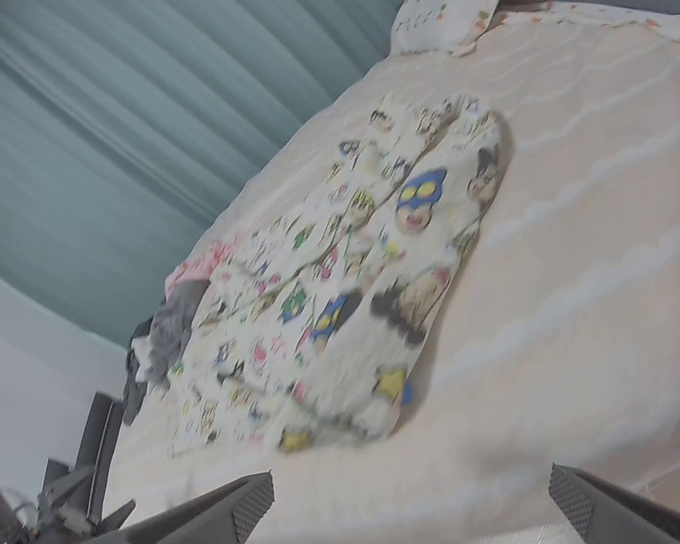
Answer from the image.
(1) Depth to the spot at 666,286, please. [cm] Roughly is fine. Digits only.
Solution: 9
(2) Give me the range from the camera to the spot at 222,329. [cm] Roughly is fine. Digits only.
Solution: 49
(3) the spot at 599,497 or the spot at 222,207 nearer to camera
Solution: spot at 599,497
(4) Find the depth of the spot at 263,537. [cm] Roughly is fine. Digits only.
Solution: 22
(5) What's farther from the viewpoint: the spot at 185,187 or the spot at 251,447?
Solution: spot at 185,187
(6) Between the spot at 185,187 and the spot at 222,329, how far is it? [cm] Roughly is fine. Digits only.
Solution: 153
